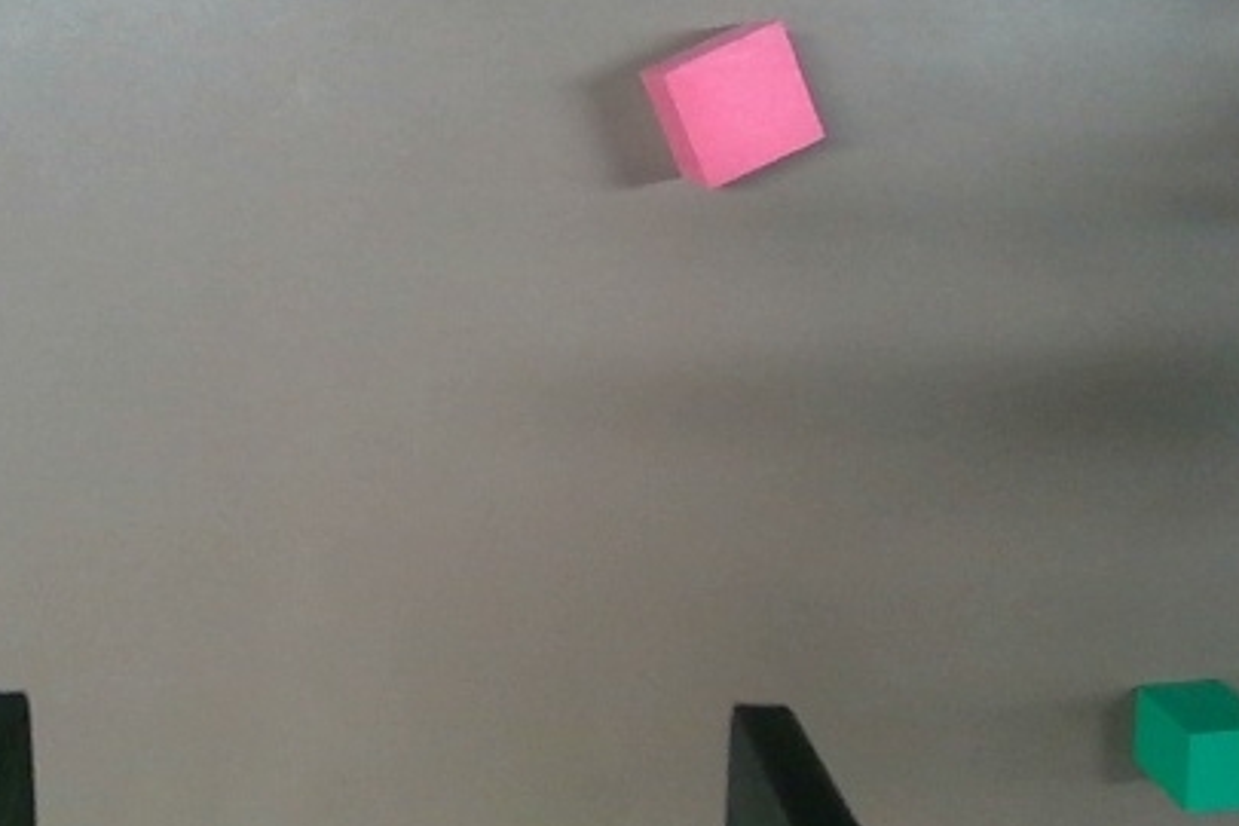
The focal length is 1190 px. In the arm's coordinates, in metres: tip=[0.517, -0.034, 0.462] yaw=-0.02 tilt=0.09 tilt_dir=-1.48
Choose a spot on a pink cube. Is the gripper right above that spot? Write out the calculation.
Pink cube: pixel (729, 96)
Where the gripper would land: (427, 280)
Error right in the image ≈ 0.144 m
Error up in the image ≈ 0.093 m
Image right, in the arm's axes = (cos(yaw), sin(yaw)) = (cos(-0.02), sin(-0.02)) = (1.000, -0.020)
Image up, in the arm's axes = (-sin(yaw), cos(yaw)) = (0.020, 1.000)
Move = error right × image right + error up × image up = 0.144 × (1.000, -0.020) + 0.093 × (0.020, 1.000) = (0.146, 0.090) m
Goal = tip + move = (0.517, -0.034) + (0.146, 0.090) = (0.663, 0.056) m
Length of the move = √(0.146² + 0.090²) = 0.172 m
Lined up (within 0.02 m)? 0.172 ≥ 0.02, so no
